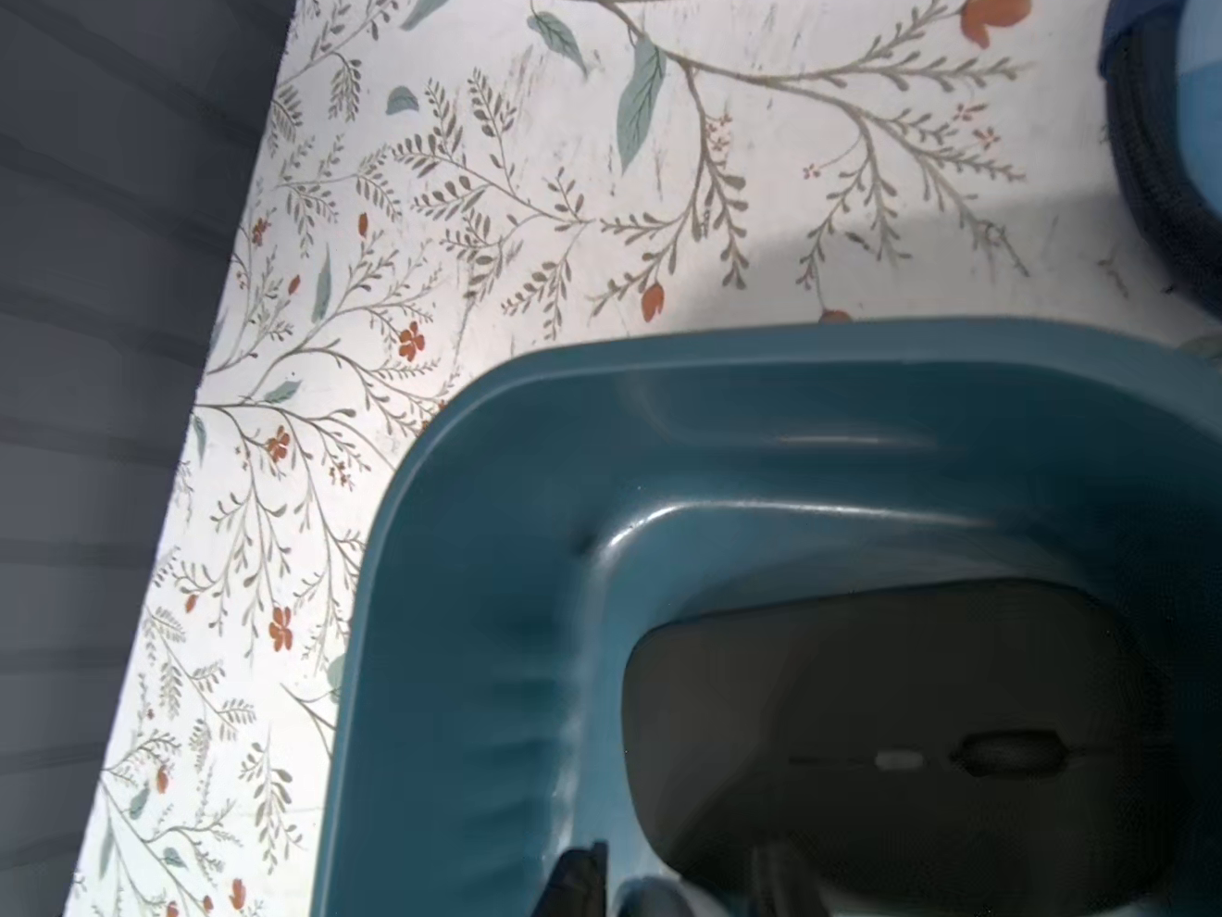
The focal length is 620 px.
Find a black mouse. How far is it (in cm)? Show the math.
Pixel: (932, 733)
Edges: (630, 785), (1168, 736)
Apparent span = sqrt((1168 - 630)**2 + (785 - 736)**2) = 540 px
Physical span ~ 10.5 cm
Distance from the camera = focal length * physical span / apparent span = 620 * 10.5 / 540 = 12.1 cm
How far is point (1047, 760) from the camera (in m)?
0.103
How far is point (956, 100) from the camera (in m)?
0.144
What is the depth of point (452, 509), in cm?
13.8
